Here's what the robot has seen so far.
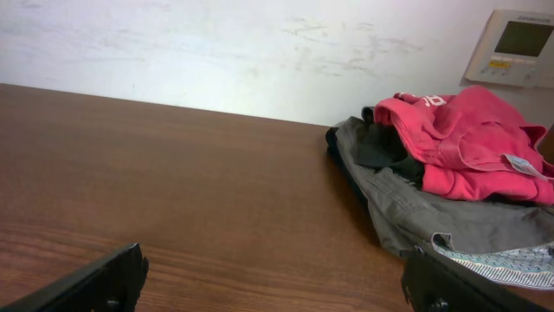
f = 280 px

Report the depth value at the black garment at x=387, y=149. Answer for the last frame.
about 14.7 inches
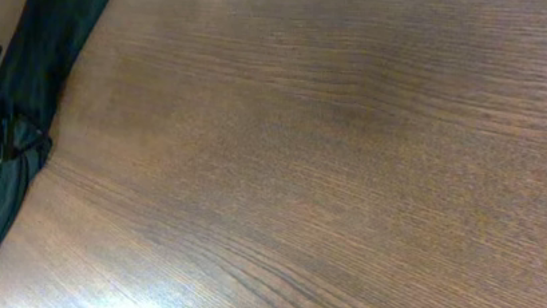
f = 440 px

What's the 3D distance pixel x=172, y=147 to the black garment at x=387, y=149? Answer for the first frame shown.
about 13.4 inches
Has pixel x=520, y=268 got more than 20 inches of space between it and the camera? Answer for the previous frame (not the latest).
no
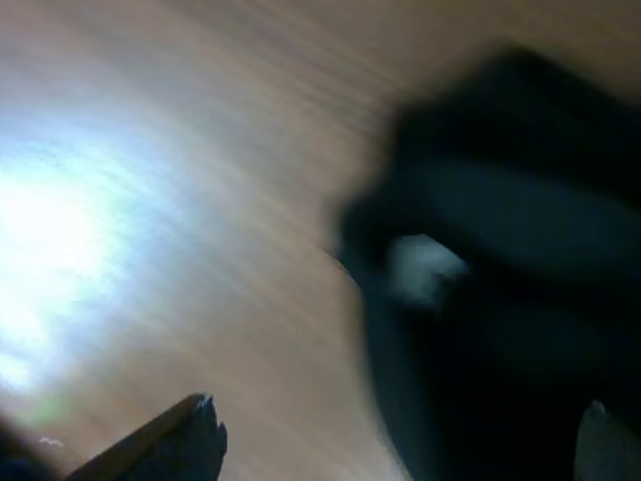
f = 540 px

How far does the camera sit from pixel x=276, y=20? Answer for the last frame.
about 11.2 inches
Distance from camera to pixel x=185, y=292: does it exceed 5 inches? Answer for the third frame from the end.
yes
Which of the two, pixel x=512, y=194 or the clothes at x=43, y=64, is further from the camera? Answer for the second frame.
the clothes at x=43, y=64
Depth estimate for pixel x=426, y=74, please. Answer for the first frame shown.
about 21.9 inches
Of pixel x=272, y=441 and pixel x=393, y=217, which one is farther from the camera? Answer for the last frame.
pixel x=272, y=441
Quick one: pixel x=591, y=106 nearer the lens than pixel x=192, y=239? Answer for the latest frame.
yes
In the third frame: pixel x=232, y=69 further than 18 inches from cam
no
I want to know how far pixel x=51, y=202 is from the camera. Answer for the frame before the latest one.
about 20.5 inches
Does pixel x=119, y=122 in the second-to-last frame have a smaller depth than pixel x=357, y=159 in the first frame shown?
no
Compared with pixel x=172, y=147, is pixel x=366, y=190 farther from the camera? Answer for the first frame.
no
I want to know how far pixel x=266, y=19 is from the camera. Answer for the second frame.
about 16.5 inches
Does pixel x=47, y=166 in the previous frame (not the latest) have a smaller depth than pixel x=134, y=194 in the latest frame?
no
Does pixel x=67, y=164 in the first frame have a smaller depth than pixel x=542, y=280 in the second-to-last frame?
no
